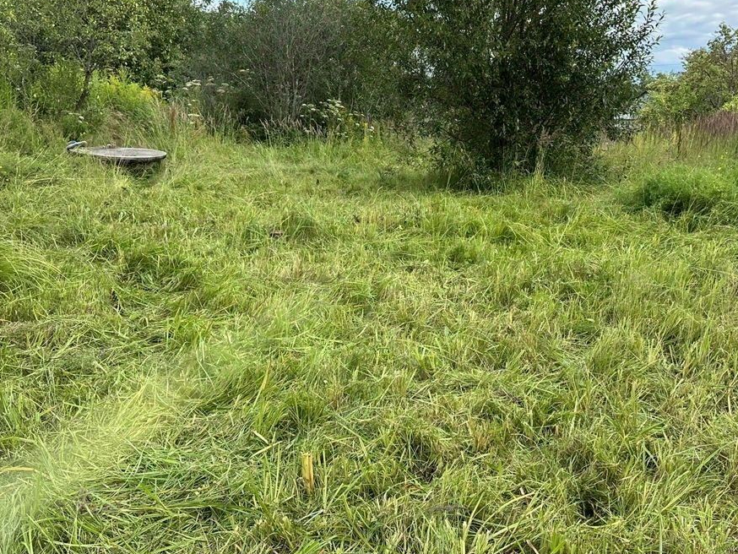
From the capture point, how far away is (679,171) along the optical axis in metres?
6.14

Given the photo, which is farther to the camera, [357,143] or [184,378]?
[357,143]

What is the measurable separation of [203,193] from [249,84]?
5.23 metres

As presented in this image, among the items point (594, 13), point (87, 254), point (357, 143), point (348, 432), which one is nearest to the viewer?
point (348, 432)

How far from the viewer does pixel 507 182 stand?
6.81 metres

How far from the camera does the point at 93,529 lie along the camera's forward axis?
1.93 metres

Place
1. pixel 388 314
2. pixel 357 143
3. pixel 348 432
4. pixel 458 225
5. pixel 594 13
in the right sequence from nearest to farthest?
pixel 348 432, pixel 388 314, pixel 458 225, pixel 594 13, pixel 357 143

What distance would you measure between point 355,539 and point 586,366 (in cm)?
146

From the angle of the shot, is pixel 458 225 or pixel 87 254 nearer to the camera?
pixel 87 254

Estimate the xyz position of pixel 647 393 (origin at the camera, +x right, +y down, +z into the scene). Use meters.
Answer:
(1.20, 0.50, 2.68)

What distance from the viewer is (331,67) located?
10862 millimetres

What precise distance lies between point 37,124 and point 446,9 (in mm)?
5298

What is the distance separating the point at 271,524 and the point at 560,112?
6.16m

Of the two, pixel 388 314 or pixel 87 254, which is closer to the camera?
pixel 388 314

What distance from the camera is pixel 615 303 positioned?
3.52 meters

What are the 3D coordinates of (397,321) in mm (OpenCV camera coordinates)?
(158, 238, 3451)

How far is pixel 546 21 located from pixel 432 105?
153cm

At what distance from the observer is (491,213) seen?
546 cm

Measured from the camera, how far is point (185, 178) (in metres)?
6.88

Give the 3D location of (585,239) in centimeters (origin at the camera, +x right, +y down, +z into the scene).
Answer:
(169, -29, 482)

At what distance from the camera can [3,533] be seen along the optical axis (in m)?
1.89

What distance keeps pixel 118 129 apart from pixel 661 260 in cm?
752

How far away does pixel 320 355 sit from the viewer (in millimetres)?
2928
